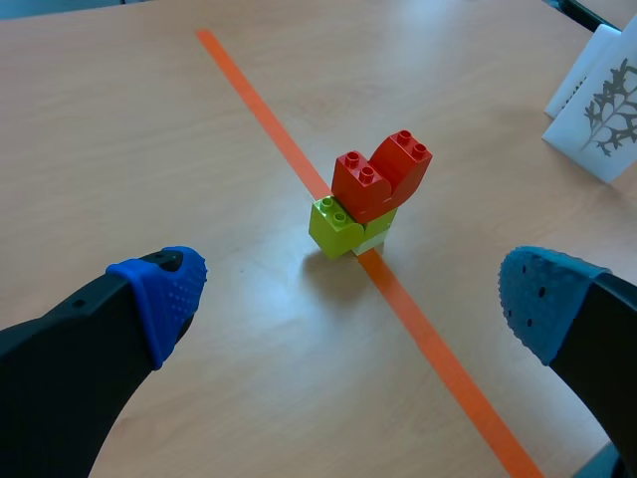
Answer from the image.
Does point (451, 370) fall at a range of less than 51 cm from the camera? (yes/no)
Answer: yes
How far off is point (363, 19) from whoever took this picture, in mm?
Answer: 556 mm
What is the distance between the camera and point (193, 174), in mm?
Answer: 363 mm
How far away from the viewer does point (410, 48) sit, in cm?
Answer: 53.0 cm
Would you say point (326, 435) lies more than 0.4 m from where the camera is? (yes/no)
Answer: no
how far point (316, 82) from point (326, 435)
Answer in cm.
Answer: 38.0 cm
